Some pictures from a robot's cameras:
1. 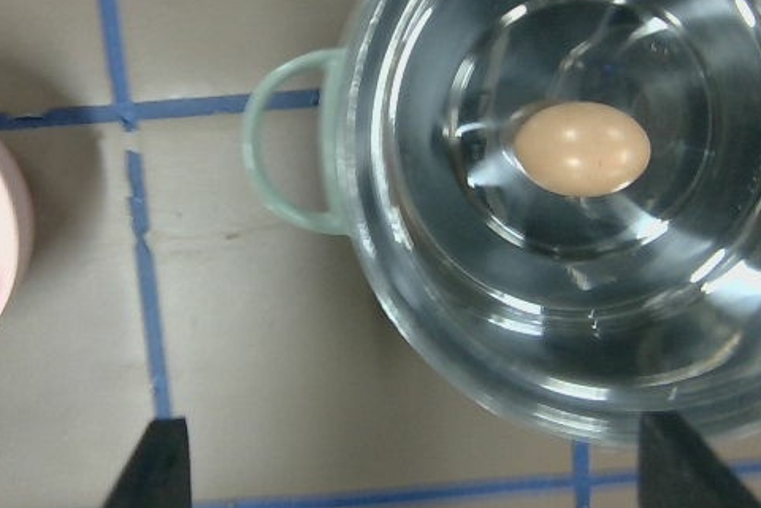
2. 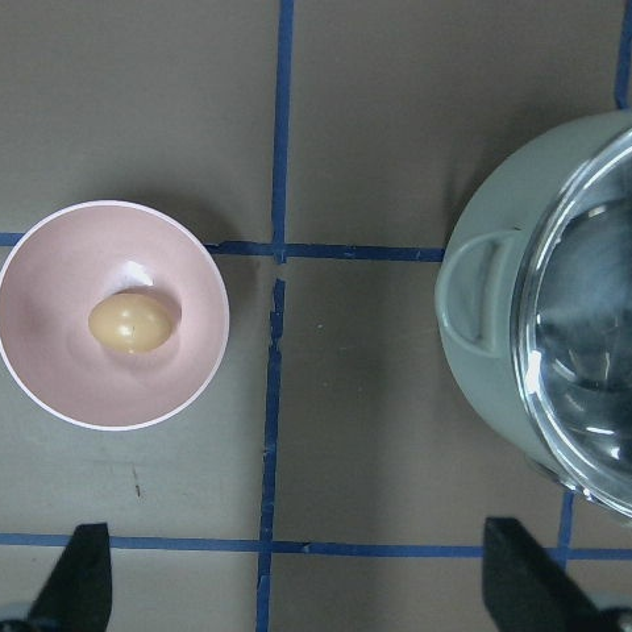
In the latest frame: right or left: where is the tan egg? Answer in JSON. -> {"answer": "left"}
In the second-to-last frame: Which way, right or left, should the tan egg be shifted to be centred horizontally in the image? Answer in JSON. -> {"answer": "left"}
